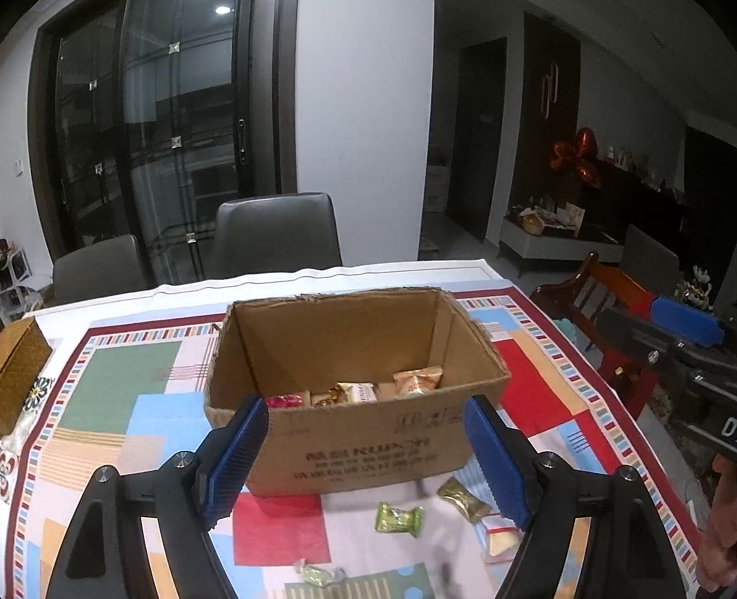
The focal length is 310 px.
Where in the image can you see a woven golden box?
(8, 373)

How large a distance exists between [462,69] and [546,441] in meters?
3.67

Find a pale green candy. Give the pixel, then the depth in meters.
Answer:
[318, 574], 0.189 meters

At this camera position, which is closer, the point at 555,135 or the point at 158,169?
the point at 158,169

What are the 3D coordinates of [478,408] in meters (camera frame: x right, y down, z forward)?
(0.040, 0.039, 0.099)

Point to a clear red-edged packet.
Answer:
(501,541)

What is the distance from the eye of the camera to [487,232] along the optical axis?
8.988ft

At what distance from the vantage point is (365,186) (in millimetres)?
1326

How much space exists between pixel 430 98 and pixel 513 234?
148.2 centimetres

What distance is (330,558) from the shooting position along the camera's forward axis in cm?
20.7

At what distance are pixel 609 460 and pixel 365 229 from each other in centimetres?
133.6

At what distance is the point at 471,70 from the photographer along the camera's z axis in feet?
7.98

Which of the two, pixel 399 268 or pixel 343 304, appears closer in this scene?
pixel 343 304

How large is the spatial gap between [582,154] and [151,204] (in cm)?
319.4

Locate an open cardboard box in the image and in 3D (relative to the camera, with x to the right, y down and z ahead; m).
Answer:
[369, 442], at (0.001, 0.110, 0.216)

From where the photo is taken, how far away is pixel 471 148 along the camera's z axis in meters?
2.82

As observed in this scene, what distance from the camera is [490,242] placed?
271.9cm

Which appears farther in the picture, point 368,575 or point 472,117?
point 472,117

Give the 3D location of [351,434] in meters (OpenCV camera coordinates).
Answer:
(-0.013, 0.098, 0.206)

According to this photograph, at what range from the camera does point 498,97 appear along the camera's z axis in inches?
84.36

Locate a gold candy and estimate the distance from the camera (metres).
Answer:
[461,497], 0.256 metres

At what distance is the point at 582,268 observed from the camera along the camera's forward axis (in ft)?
2.43
